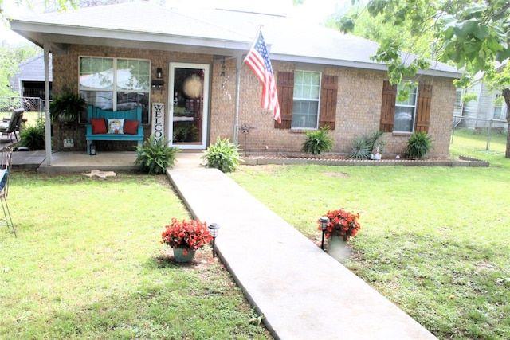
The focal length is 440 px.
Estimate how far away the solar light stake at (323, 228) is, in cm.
468.6
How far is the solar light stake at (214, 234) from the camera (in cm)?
436.3
